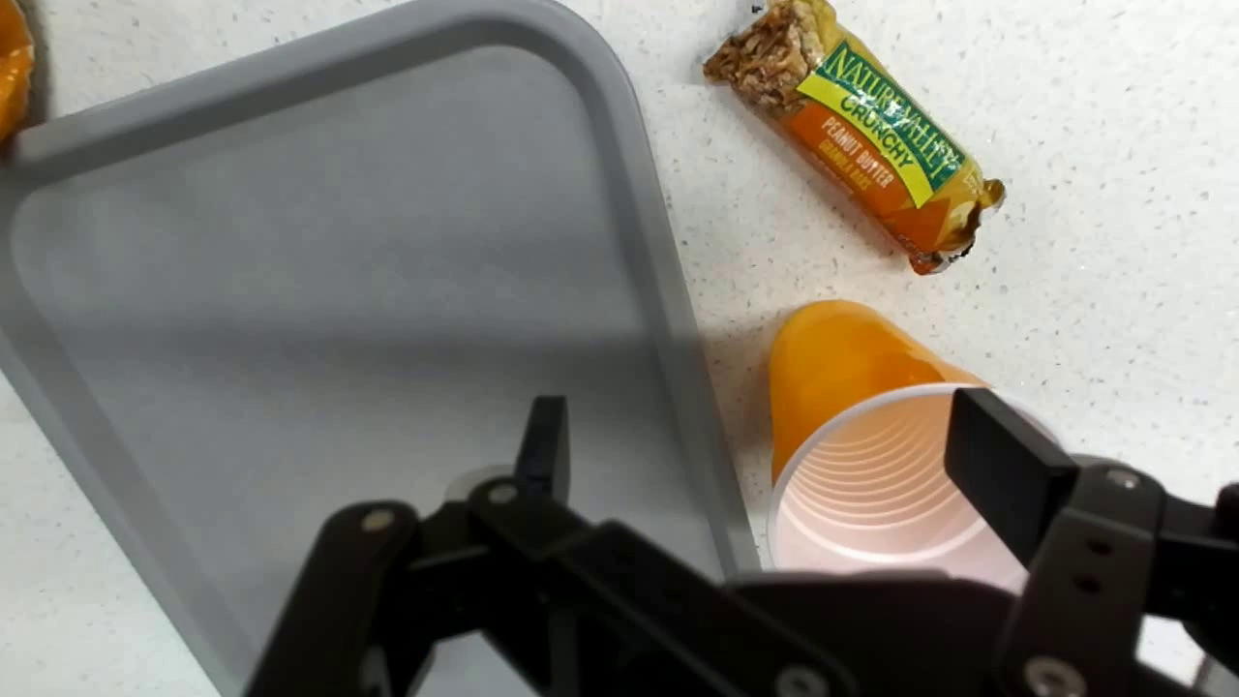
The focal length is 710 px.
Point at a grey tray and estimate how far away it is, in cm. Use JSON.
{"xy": [342, 245], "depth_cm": 30.4}
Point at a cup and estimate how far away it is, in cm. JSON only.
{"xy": [871, 511], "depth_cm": 26.0}
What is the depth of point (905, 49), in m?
0.269
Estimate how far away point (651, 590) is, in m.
0.084
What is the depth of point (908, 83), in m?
0.273
